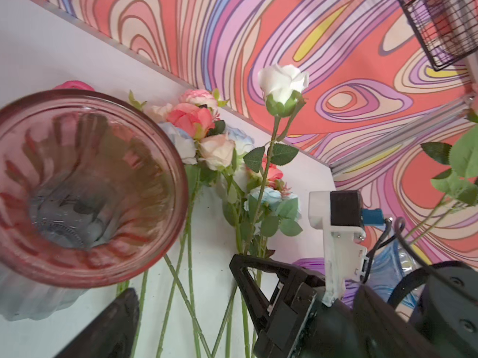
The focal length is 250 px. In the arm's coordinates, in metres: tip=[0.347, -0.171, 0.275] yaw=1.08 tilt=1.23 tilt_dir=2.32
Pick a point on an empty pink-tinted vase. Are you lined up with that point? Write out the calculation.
Empty pink-tinted vase: pixel (4, 160)
Where the gripper would land if lowered vertically: (68, 338)
Gap right in the picture ≈ -0.090 m
Gap up in the picture ≈ 0.053 m
Picture right, in the arm's axes = (cos(yaw), sin(yaw)) = (cos(1.08), sin(1.08)) = (0.471, 0.882)
Picture up, in the arm's axes = (-sin(yaw), cos(yaw)) = (-0.882, 0.471)
Move = gap right × picture right + gap up × picture up = -0.090 × (0.471, 0.882) + 0.053 × (-0.882, 0.471) = (-0.089, -0.054) m
New position = tip + move = (0.347, -0.171) + (-0.089, -0.054) = (0.258, -0.225) m
Distance to move = √((-0.089)² + (-0.054)²) = 0.104 m
Lined up (within 0.02 m)? 0.104 ≥ 0.02, so no
